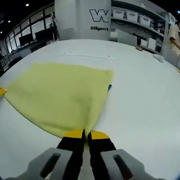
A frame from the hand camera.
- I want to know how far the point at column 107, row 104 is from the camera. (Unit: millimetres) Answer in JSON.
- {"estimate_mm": 158}
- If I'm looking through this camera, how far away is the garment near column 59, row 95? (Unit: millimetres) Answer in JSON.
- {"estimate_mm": 160}
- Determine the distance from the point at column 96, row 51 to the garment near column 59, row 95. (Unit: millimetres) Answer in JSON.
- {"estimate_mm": 351}
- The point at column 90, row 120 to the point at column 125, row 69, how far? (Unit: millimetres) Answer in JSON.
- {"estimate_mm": 234}
